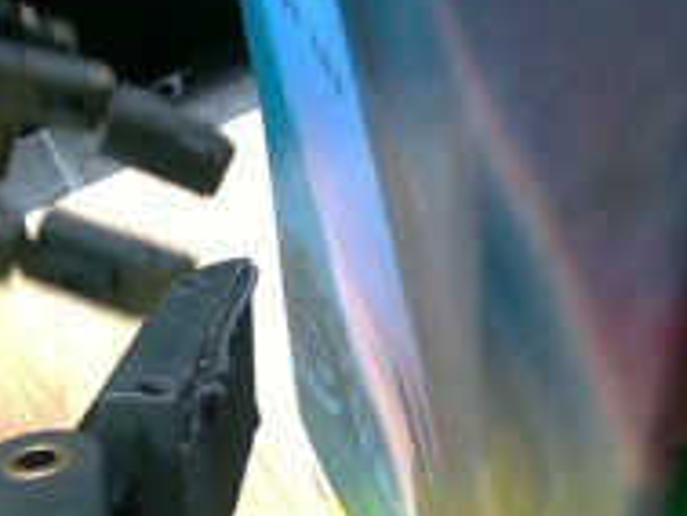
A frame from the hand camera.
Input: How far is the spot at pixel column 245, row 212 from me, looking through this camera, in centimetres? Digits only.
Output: 40.7
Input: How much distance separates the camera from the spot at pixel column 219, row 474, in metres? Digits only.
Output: 0.080
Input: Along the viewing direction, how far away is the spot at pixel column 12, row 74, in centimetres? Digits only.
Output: 22.8
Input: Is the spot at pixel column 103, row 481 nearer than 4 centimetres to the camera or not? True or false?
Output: false
